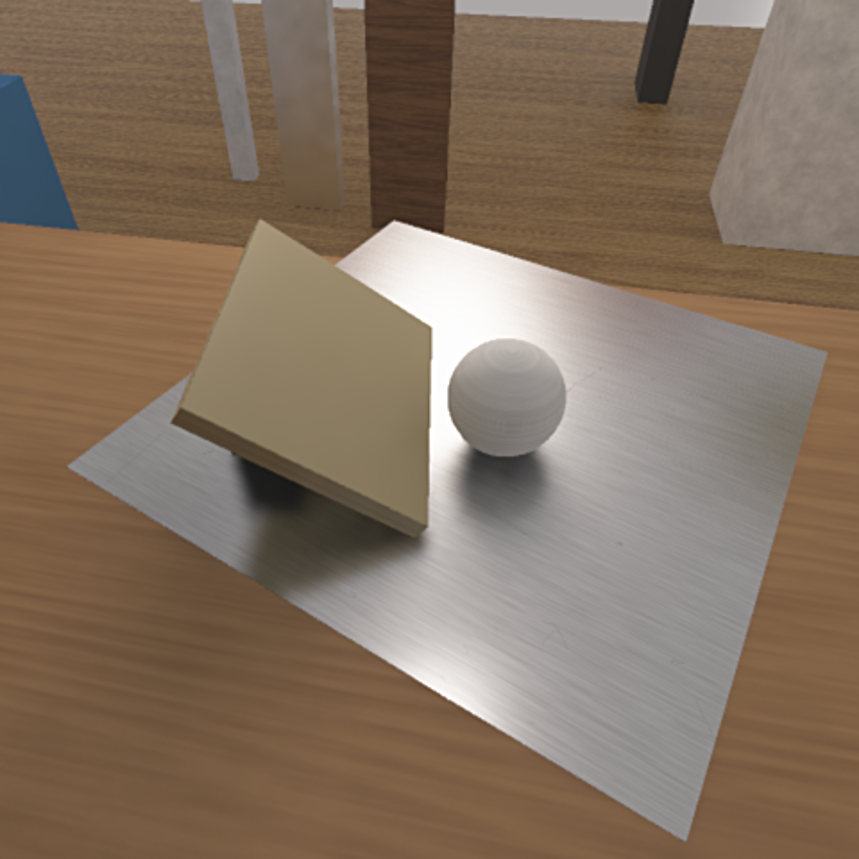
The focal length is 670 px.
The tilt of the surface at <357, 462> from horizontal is 35°.
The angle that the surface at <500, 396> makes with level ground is 49°.
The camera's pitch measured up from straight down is 45°.
